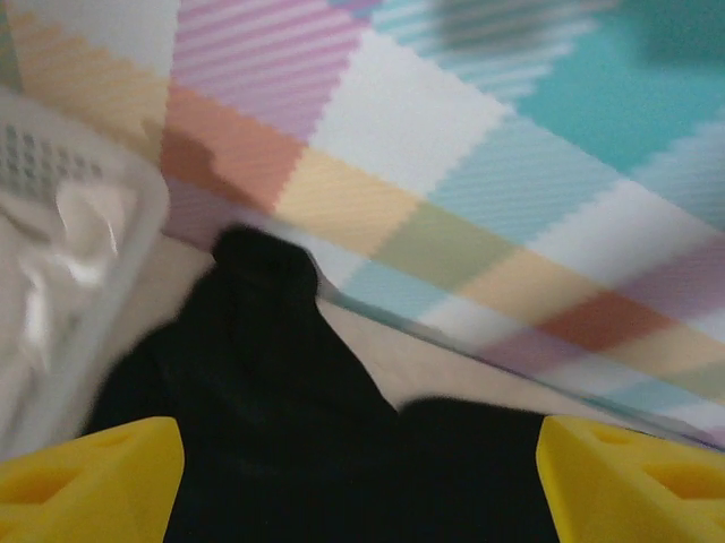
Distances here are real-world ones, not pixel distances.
The estimated distance from the spot at column 515, row 203 to the spot at column 532, row 50 is 10.6 cm.
As the crow flies, the spot at column 309, row 321 to the spot at column 56, row 257 is 20.0 cm.
The camera sees the spot at column 69, row 134 at a depth of 27.7 cm.
When the spot at column 398, row 284 and the spot at column 397, row 200 are compared by camera distance, the farther is the spot at column 398, row 284.
